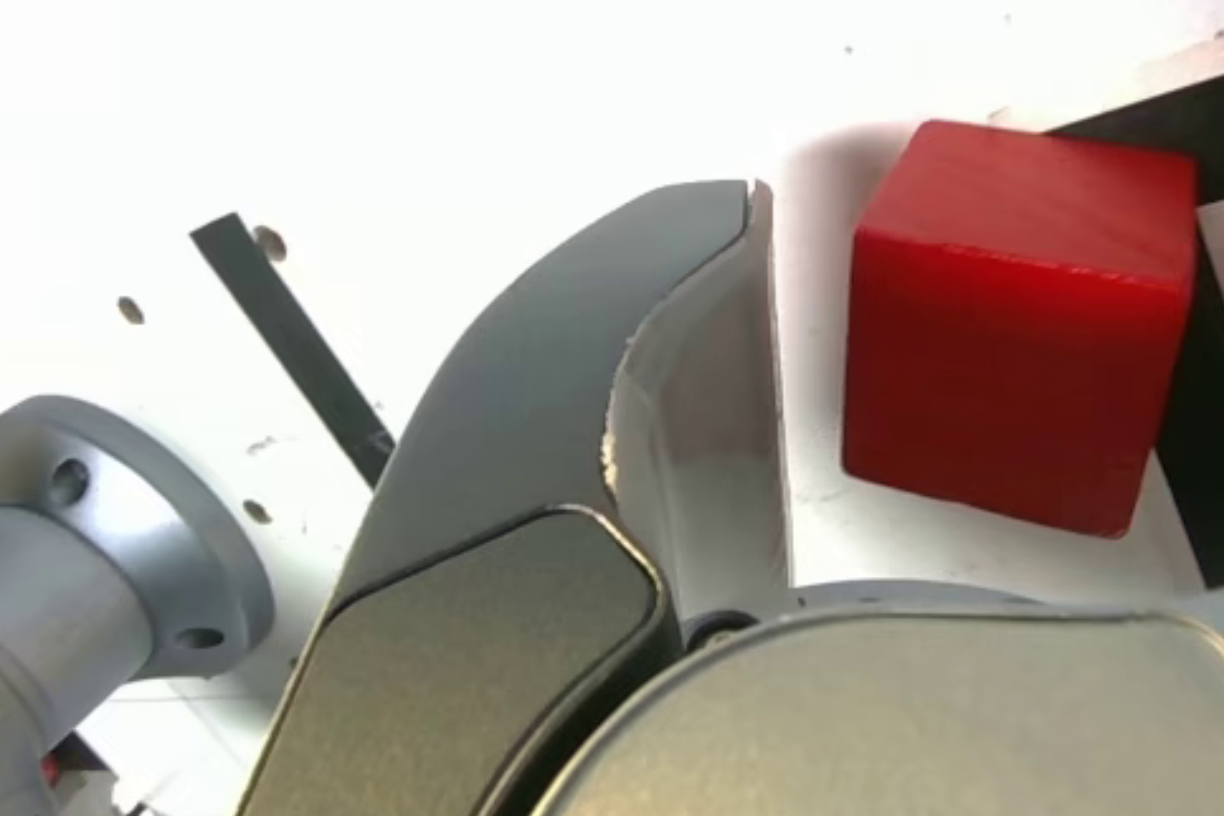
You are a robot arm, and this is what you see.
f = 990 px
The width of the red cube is 3.8 centimetres.
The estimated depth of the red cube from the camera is 11.3 centimetres.
